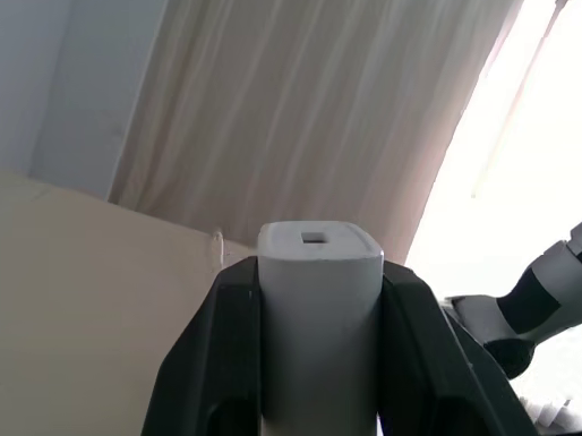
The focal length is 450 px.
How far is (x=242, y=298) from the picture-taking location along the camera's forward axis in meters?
0.075

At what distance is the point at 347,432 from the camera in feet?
0.257

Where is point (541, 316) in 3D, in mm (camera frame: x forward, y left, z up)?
(374, -209, -83)

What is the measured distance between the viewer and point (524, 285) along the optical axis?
0.388 meters

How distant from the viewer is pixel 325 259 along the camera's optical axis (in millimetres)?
74

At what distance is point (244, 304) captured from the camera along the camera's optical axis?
2.90 inches

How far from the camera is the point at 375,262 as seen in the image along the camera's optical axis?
0.077 meters

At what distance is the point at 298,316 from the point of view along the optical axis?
0.076 metres

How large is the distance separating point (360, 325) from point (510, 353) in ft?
1.180

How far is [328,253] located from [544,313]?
1.203ft

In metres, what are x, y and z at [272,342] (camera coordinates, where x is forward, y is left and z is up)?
(0.078, 0.003, -0.022)

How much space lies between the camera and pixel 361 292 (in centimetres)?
7.6

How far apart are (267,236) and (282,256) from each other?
11mm

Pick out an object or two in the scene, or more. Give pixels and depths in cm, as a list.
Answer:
- charger (317, 361): 7.6 cm
